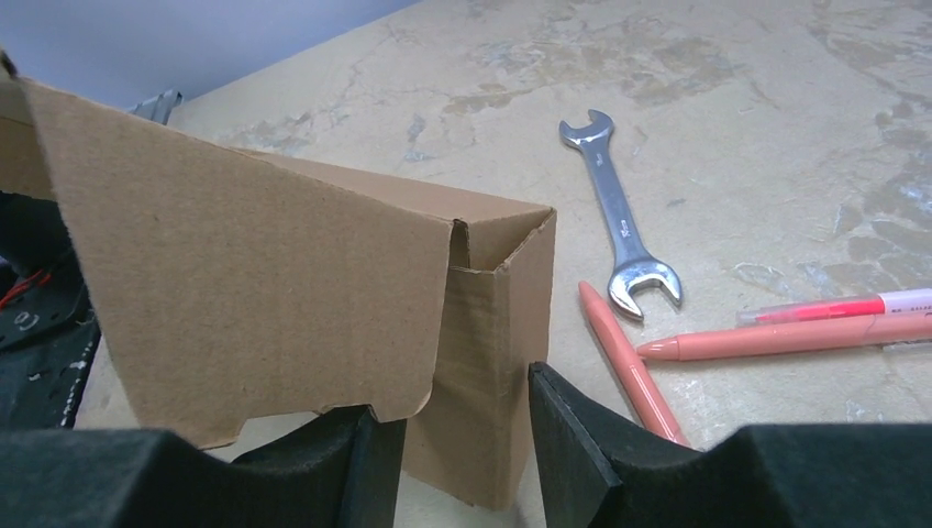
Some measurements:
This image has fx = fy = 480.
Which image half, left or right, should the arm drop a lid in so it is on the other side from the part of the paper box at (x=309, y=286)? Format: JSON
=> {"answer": "right"}
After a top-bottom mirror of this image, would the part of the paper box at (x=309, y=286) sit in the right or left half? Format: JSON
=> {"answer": "left"}
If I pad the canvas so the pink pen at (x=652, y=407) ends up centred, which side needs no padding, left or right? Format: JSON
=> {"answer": "left"}
